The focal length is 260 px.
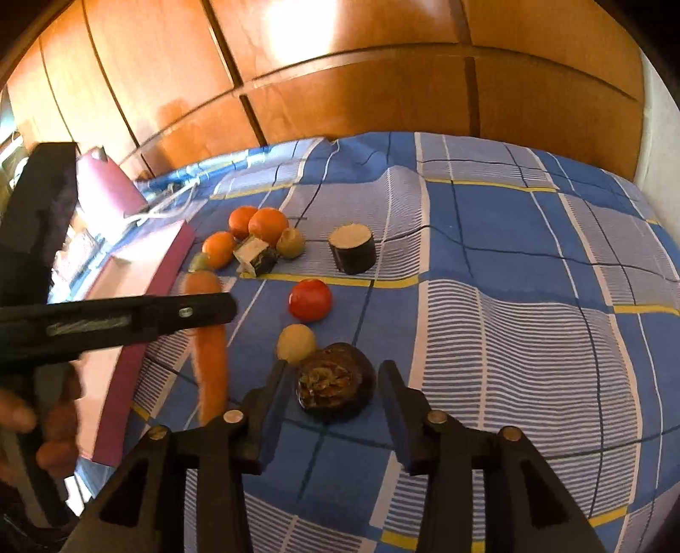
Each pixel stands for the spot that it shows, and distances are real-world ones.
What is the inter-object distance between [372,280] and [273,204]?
0.19 meters

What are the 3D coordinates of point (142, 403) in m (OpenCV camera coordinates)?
(-0.162, 0.089, 0.163)

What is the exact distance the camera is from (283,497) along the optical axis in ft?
0.35

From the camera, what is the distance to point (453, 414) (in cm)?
11.1

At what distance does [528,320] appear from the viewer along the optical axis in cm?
13.8

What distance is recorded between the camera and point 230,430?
6.8 centimetres

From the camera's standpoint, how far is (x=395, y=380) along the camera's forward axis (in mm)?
98

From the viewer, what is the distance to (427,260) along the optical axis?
6.81 inches

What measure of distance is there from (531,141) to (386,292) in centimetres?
40.1

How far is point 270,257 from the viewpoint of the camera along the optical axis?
22.5 centimetres

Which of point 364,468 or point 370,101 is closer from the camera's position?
point 364,468

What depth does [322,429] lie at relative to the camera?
0.13 m

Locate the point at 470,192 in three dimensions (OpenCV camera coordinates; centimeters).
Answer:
(14.3, -11.0, 23.3)

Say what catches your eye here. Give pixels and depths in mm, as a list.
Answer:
- dark brown wrinkled fruit [336,377]: 126 mm

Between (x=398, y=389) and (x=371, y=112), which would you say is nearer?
(x=398, y=389)

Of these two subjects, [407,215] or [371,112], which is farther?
[371,112]

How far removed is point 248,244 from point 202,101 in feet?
1.40

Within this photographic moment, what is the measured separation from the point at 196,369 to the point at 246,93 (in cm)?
47.7
